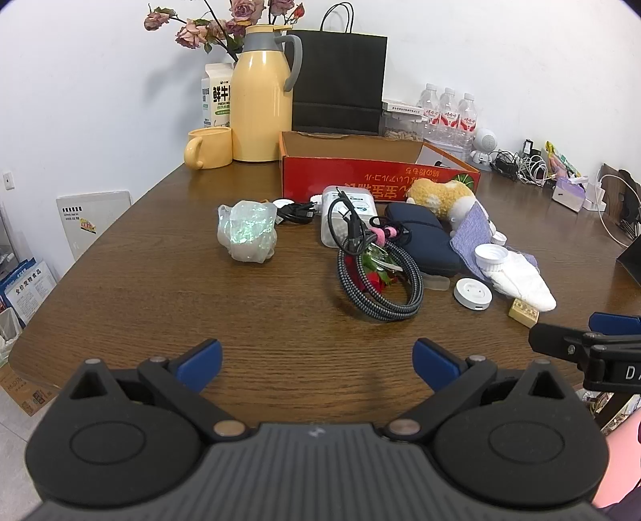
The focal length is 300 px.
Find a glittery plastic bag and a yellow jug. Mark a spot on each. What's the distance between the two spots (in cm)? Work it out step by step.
Glittery plastic bag: pixel (245, 227), depth: about 27.1 cm
Yellow jug: pixel (263, 80), depth: about 51.8 cm
Offset in the image plane: about 34.7 cm
Depth offset = 51.8 - 27.1 = 24.7 cm
Total distance = sqrt(offset in the image plane^2 + depth offset^2) = sqrt(34.7^2 + 24.7^2) = 42.6 cm
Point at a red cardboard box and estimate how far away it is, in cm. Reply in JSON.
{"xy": [315, 161], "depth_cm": 39.6}
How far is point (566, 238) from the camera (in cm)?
44.1
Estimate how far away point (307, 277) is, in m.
0.292
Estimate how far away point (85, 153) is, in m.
0.796
